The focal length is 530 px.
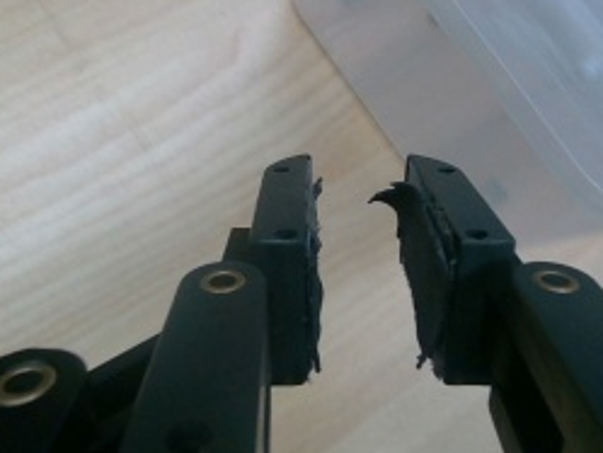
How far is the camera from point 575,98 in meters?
0.13

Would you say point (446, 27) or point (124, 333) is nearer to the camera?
point (446, 27)

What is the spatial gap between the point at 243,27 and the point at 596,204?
0.573 feet

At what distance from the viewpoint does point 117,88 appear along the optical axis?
234 millimetres

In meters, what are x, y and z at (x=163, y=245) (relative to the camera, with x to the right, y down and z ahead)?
(-0.058, 0.008, 0.223)

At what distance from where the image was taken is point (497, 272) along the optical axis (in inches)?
3.24

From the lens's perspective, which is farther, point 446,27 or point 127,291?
point 127,291

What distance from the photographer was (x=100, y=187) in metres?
0.23

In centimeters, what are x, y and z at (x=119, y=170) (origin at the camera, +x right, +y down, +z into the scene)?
(-7.7, -2.4, 22.7)

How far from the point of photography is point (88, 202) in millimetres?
223

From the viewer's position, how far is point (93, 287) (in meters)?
0.22

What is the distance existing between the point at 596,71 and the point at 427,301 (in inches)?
3.18

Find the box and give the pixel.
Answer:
(584,37)

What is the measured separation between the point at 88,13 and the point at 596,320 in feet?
0.81

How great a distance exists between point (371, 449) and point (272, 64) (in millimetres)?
174

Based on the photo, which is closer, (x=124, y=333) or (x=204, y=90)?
(x=124, y=333)

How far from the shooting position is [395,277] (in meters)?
0.23

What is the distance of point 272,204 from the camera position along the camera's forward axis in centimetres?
9.7
